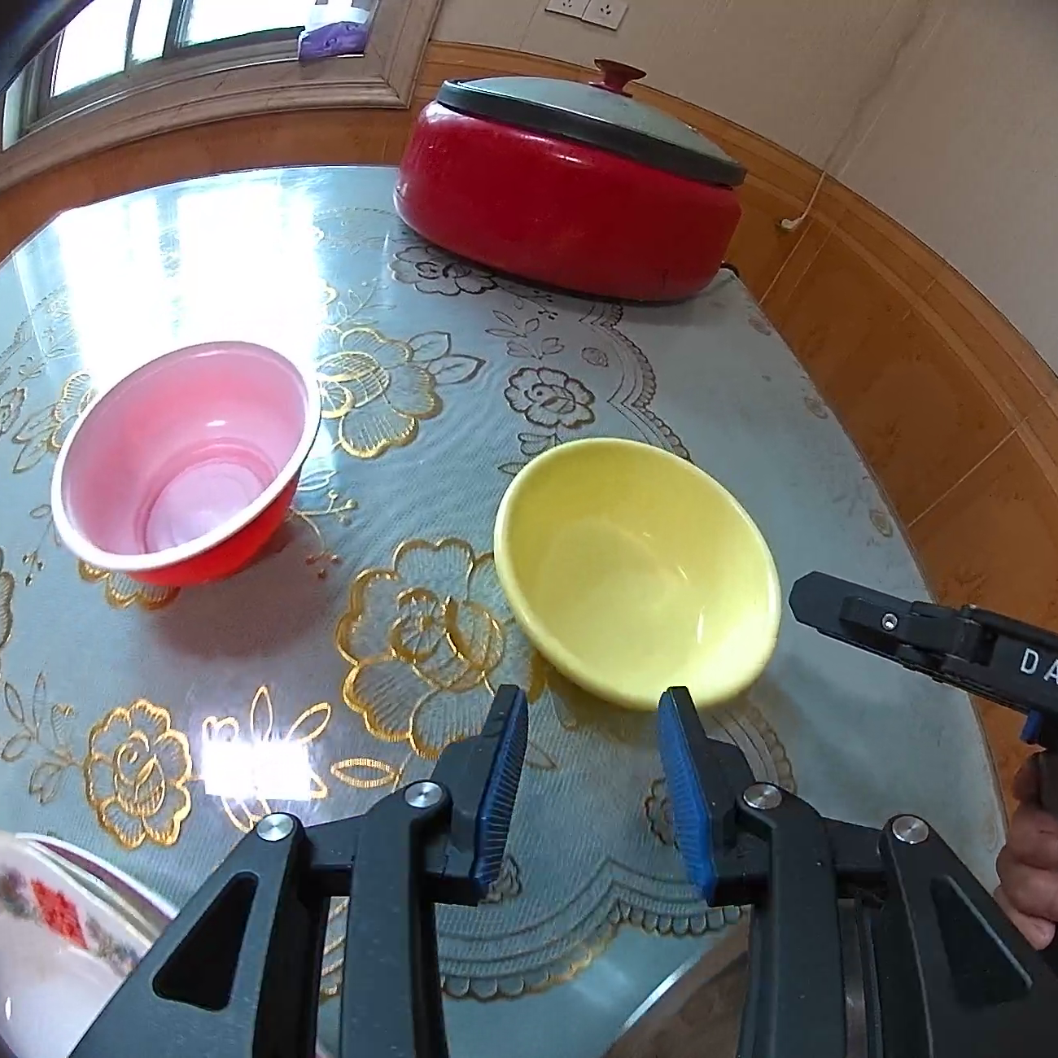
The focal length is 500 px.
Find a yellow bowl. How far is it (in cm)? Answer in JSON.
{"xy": [640, 570], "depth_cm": 23.1}
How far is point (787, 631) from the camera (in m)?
0.254
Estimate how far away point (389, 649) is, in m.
0.181
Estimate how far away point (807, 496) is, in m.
0.327
